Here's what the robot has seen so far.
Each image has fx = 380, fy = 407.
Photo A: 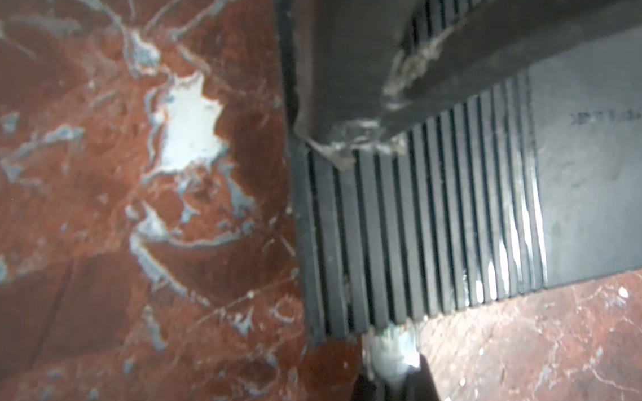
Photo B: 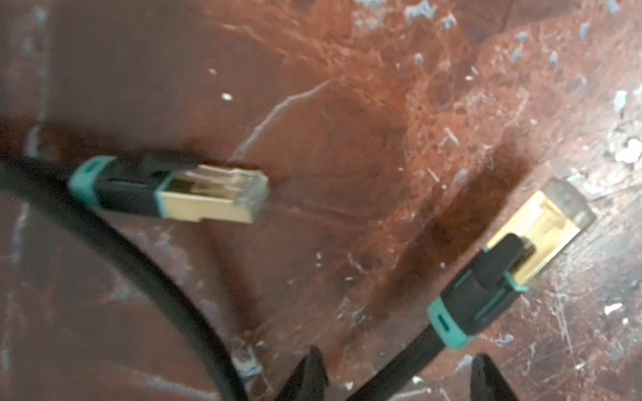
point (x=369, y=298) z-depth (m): 0.111
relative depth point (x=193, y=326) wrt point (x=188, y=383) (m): -0.027
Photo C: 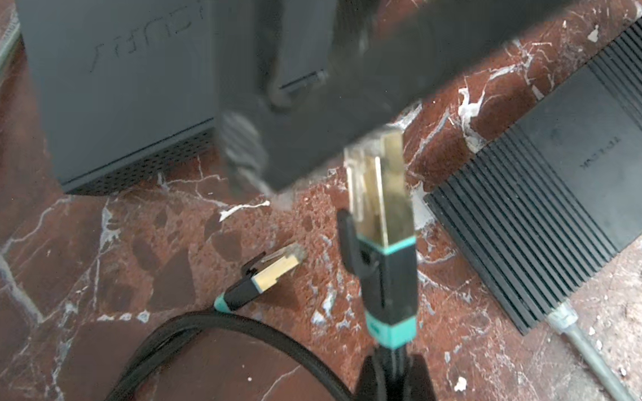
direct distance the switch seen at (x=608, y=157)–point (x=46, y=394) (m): 0.288
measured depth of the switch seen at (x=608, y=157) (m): 0.136
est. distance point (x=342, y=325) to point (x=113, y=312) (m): 0.118
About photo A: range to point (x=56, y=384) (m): 0.099
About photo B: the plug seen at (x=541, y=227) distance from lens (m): 0.074
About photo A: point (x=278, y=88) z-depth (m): 0.095
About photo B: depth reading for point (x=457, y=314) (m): 0.085
